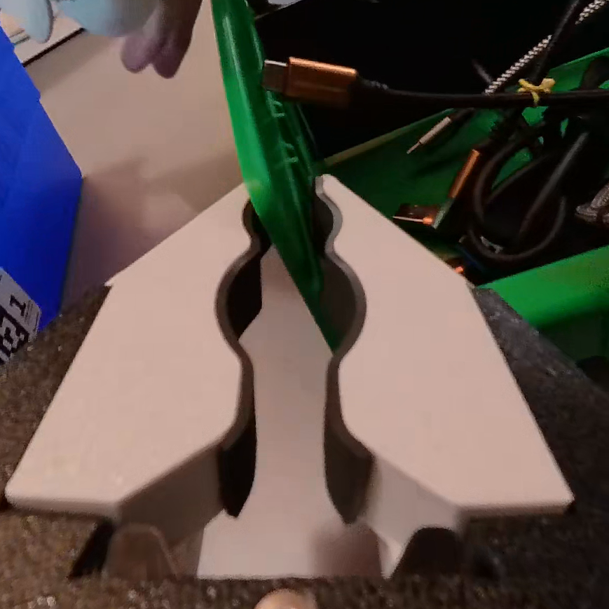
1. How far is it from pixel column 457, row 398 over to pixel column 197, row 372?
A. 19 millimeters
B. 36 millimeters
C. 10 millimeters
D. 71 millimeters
B. 36 millimeters
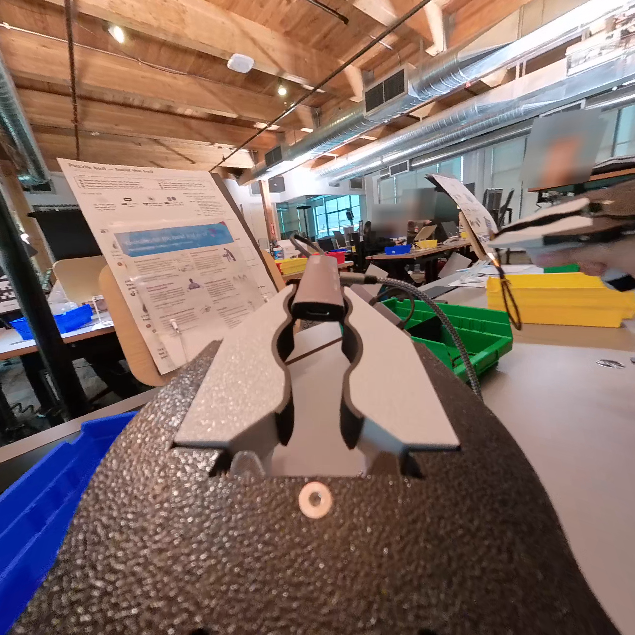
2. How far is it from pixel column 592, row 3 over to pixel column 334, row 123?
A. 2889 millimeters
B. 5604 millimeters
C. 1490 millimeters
A. 2889 millimeters
